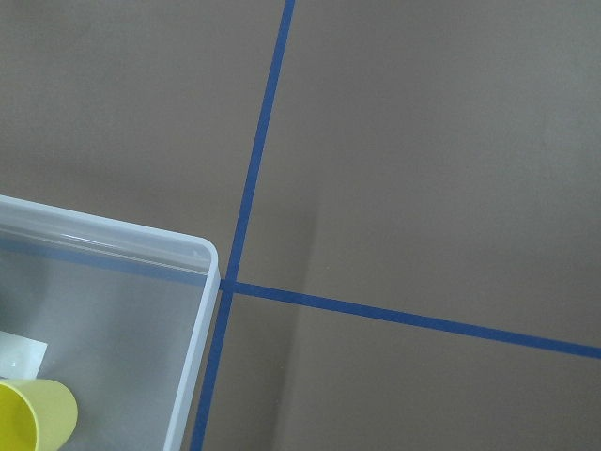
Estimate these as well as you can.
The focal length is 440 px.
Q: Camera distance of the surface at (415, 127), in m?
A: 0.432
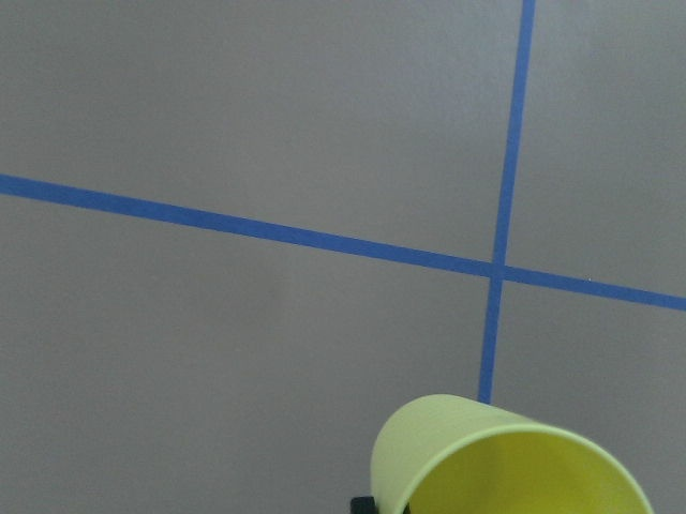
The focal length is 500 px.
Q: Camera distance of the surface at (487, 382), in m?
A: 0.365
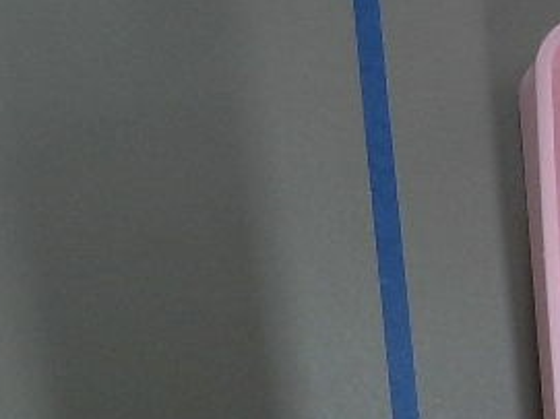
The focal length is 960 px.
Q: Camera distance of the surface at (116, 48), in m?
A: 0.371
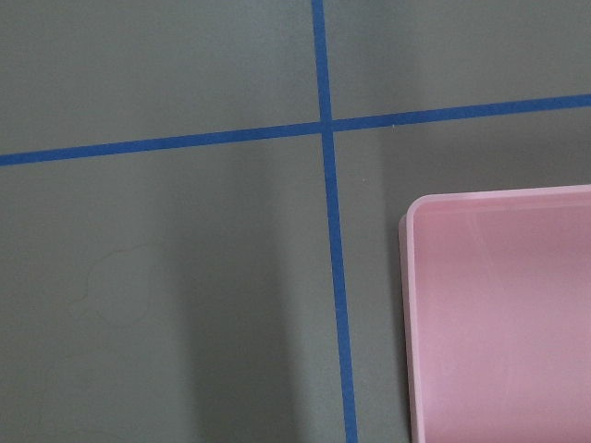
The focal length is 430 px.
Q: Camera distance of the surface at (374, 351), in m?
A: 0.367
